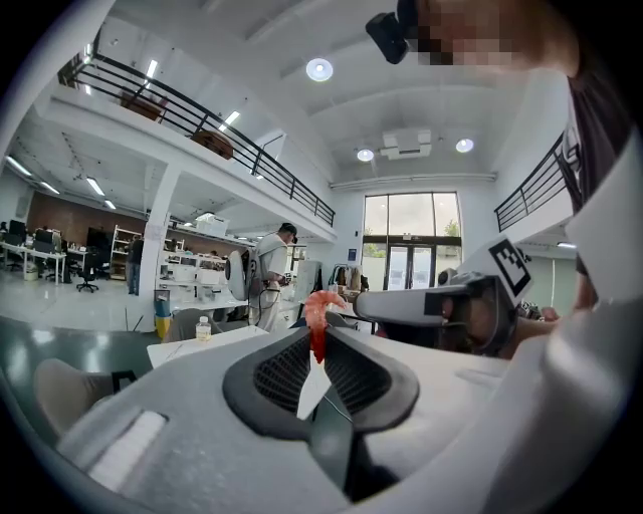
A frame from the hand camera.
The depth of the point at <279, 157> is 362.0 cm.
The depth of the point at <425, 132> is 305.6 cm.
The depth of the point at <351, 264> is 556.5 cm.
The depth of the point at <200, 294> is 229.1 cm.
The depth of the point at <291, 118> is 344.3 cm.
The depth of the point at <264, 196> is 293.6 cm.
